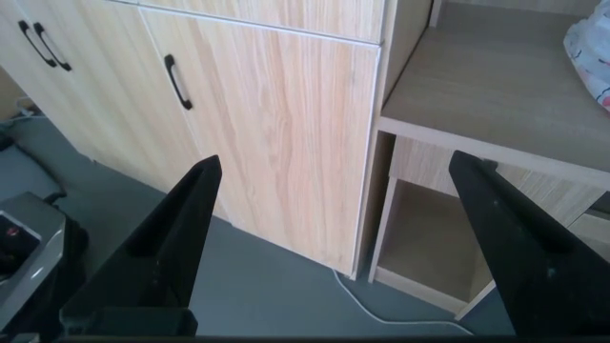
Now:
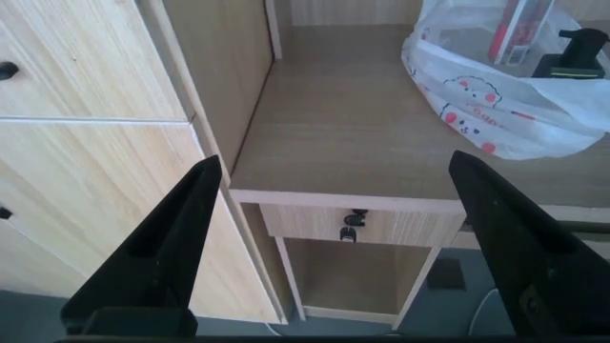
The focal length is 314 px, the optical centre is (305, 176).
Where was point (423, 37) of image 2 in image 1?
[606, 15]
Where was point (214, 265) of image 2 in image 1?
[325, 194]
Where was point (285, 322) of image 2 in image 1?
[354, 278]
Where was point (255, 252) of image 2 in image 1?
[366, 191]
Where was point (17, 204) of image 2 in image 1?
[201, 99]
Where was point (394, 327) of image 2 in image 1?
[457, 316]
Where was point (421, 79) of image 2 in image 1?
[584, 61]
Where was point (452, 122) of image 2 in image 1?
[608, 105]
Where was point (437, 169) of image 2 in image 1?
[583, 142]
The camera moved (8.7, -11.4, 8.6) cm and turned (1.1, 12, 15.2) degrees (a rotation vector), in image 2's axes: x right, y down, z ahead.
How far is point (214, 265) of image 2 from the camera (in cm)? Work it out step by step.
In image 1: (325, 194)
Lens distortion: small
With the camera's turn undone = (325, 194) rotated by (-1.1, -12, -15.2) degrees = (265, 203)
Shift in y = 203 − 265 = -62 px
Pixels from centre = 203 − 176 = 27 px
Depth = (focal length × move down − pixels from centre × move ahead) ÷ shift = (314 × (-11.4) − 27 × 8.6) ÷ (-62) = (-3579.6 − 232.2) ÷ (-62) = -3811.8 ÷ (-62) = 61.5 cm
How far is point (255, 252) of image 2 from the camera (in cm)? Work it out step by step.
In image 1: (366, 191)
Lens distortion: small
With the camera's turn undone = (366, 191) rotated by (-1.1, -12, -15.2) degrees = (303, 189)
Shift in y = 189 − 252 = -63 px
Pixels from centre = 189 − 176 = 13 px
Depth = (focal length × move down − pixels from centre × move ahead) ÷ shift = (314 × (-11.4) − 13 × 8.6) ÷ (-63) = (-3579.6 − 111.8) ÷ (-63) = -3691.4 ÷ (-63) = 58.6 cm
